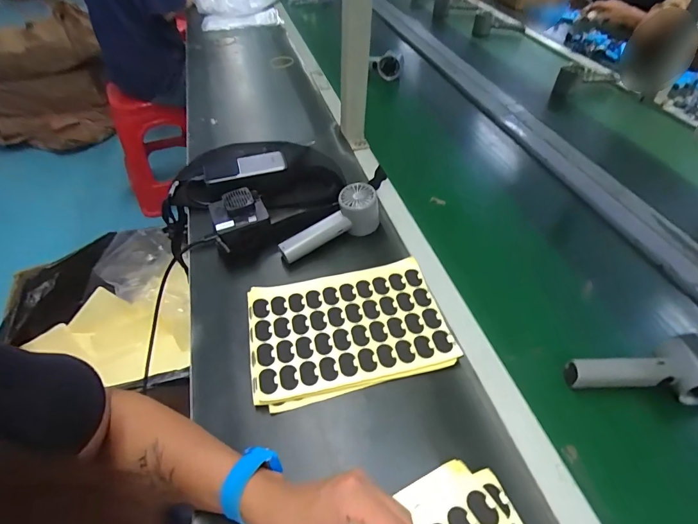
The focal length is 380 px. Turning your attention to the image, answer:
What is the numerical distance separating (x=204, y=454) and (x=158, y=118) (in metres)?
1.508

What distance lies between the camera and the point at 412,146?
122.2 cm

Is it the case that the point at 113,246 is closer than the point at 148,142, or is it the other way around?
the point at 113,246

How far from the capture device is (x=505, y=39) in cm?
123.1

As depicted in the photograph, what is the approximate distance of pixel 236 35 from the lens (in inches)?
47.39

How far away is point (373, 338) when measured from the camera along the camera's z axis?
1.462ft

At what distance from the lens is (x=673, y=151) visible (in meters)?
0.964

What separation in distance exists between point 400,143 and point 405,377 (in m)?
0.948

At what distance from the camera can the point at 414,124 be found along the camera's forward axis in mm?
1140

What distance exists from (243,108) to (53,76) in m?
1.542

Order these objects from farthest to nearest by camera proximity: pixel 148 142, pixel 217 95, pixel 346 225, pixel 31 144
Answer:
pixel 31 144
pixel 148 142
pixel 217 95
pixel 346 225

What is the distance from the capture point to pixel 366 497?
26.2 cm

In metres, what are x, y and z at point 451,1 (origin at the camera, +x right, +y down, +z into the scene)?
(0.343, -0.872, 1.276)

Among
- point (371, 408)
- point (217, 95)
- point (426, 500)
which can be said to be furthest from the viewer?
point (217, 95)

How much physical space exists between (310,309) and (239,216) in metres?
0.194

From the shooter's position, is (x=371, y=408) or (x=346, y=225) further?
(x=346, y=225)

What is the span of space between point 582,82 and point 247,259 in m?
0.891

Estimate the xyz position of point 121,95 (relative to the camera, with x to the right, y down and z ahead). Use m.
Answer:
(-0.873, -0.639, 1.462)

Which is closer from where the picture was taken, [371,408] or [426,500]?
[426,500]

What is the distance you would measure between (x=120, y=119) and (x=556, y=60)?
156.9cm

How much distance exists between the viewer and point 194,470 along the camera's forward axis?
322 mm

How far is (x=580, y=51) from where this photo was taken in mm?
1110

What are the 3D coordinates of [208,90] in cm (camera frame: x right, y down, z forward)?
(-41.9, -51.3, 113.9)
